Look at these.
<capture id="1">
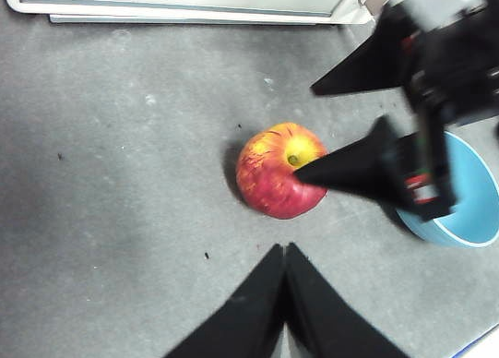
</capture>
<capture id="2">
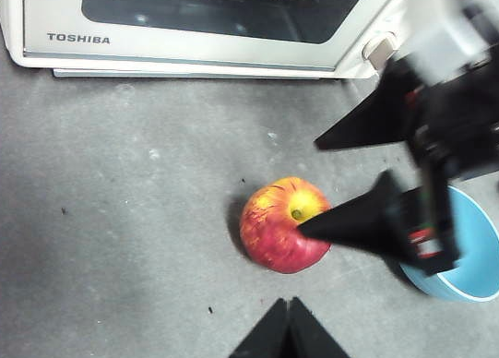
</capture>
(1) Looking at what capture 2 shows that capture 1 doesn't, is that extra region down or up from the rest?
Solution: Up.
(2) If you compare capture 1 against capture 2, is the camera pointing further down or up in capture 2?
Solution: Up.
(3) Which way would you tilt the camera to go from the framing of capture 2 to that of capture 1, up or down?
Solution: Down.
